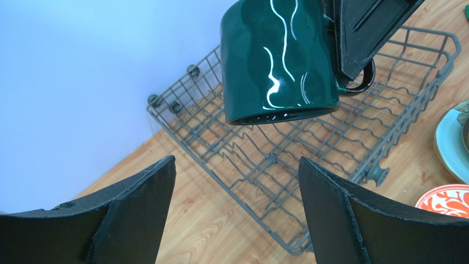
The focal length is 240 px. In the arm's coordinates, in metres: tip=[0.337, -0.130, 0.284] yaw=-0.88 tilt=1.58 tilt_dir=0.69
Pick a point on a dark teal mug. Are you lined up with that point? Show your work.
Dark teal mug: pixel (285, 83)
Spot straight below the gripper: (303, 261)
Error right in the image ≈ 0.040 m, ignoring height (the point only appears left of the landing spot because of the viewpoint)
Error up in the image ≈ 0.042 m
Image right, in the arm's axes = (cos(yaw), sin(yaw)) = (cos(-0.88), sin(-0.88)) = (0.637, -0.771)
Image up, in the arm's axes = (-sin(yaw), cos(yaw)) = (0.771, 0.637)
Move = error right · image right + error up · image up = 0.040 · (0.637, -0.771) + 0.042 · (0.771, 0.637) = (0.058, -0.004) m
New position = tip + move = (0.337, -0.130) + (0.058, -0.004) = (0.395, -0.134) m
Length of the move = √(0.058² + (-0.004)²) = 0.058 m
Lined up (within 0.02 m)? 0.058 ≥ 0.02, so no
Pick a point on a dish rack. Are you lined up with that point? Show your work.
Dish rack: pixel (248, 155)
Spot straight below the gripper: (303, 261)
Error right in the image ≈ -0.078 m
Error up in the image ≈ 0.201 m
Image right, in the arm's axes = (cos(yaw), sin(yaw)) = (cos(-0.88), sin(-0.88)) = (0.637, -0.771)
Image up, in the arm's axes = (-sin(yaw), cos(yaw)) = (0.771, 0.637)
Move = error right · image right + error up · image up = -0.078 · (0.637, -0.771) + 0.201 · (0.771, 0.637) = (0.105, 0.188) m
New position = tip + move = (0.337, -0.130) + (0.105, 0.188) = (0.442, 0.058) m
Length of the move = √(0.105² + 0.188²) = 0.215 m
Lined up (within 0.02 m)? 0.215 ≥ 0.02, so no
